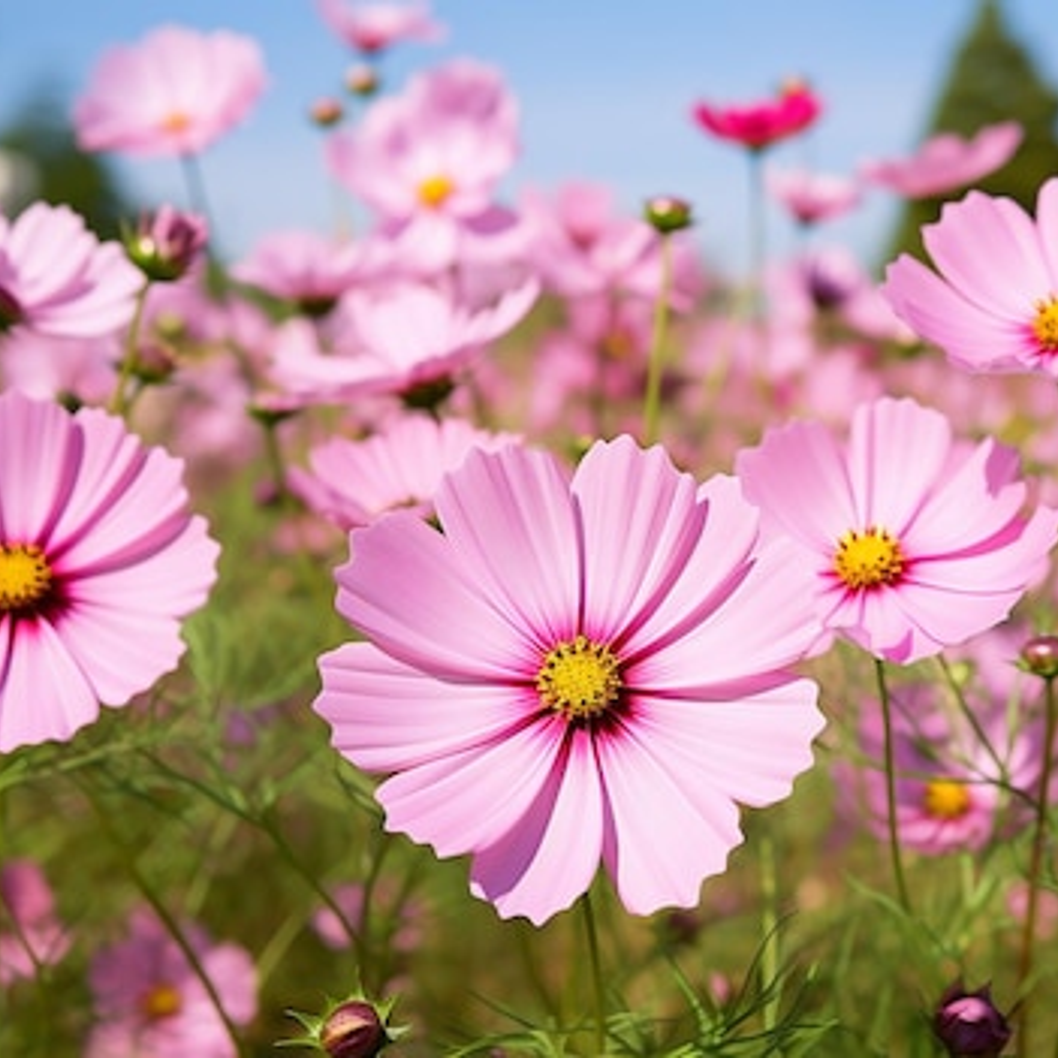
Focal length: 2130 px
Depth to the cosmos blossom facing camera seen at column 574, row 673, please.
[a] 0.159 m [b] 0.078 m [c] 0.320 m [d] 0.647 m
[c] 0.320 m
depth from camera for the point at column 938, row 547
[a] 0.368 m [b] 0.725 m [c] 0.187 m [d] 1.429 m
[a] 0.368 m
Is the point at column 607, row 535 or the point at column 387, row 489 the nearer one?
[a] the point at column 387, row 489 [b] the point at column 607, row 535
[b] the point at column 607, row 535
